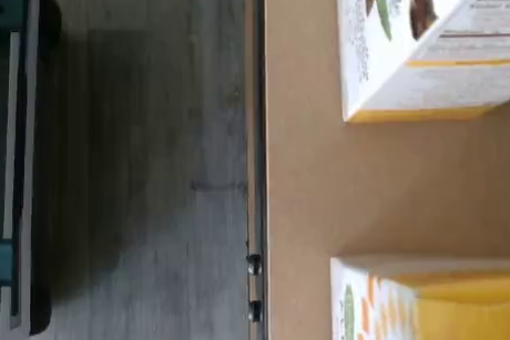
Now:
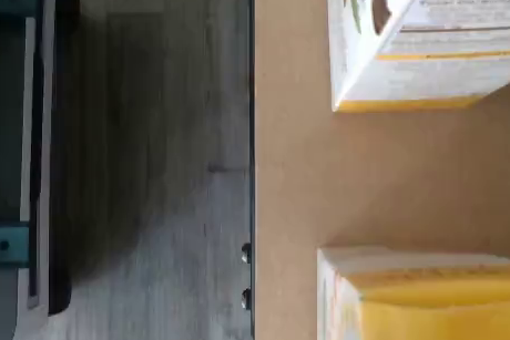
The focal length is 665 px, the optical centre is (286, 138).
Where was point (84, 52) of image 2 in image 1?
[65, 69]
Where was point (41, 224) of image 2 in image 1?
[23, 241]
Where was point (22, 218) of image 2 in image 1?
[5, 236]
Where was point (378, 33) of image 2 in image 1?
[417, 38]
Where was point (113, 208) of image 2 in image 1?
[93, 227]
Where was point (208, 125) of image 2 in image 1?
[191, 142]
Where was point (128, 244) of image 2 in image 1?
[108, 263]
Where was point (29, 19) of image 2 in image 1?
[14, 34]
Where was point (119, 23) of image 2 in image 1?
[100, 40]
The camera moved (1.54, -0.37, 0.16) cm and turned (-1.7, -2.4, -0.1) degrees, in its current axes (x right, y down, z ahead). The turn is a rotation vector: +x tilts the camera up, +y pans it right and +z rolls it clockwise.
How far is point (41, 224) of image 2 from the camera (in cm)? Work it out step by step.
In image 1: (23, 241)
Lens distortion: small
With the camera's turn undone = (23, 241) rotated by (1.7, 2.4, 0.1) degrees = (56, 219)
Disparity in x = 56 - 41 = 15 px
Pixels from centre = 56 - 286 = -230 px
Depth = (focal length · move right - pixels from centre · move ahead) / disparity = (665 · 1.54 - (-230) · 0.16) / 15 = (1024.1 - (-36.8)) / 15 = 1060.9 / 15 = 70.7 cm
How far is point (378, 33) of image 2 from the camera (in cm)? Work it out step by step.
In image 1: (417, 38)
Lens distortion: small
With the camera's turn undone = (417, 38) rotated by (1.7, 2.4, 0.1) degrees = (447, 17)
Disparity in x = 447 - 378 = 69 px
Pixels from centre = 447 - 286 = 161 px
Depth = (focal length · move right - pixels from centre · move ahead) / disparity = (665 · 1.54 - 161 · 0.16) / 69 = (1024.1 - 25.76) / 69 = 998.34 / 69 = 14.5 cm
